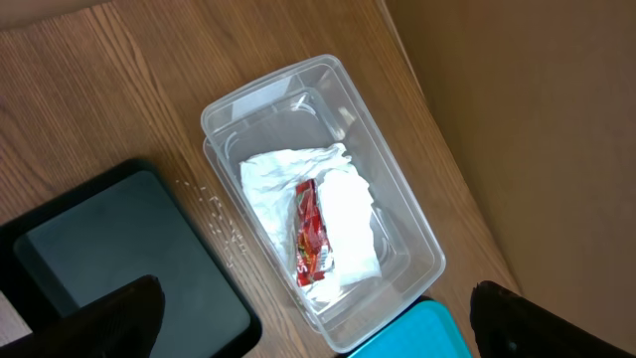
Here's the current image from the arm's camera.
Seen from the camera, the red wrapper at x=314, y=255 lies at a depth of 0.41 metres.
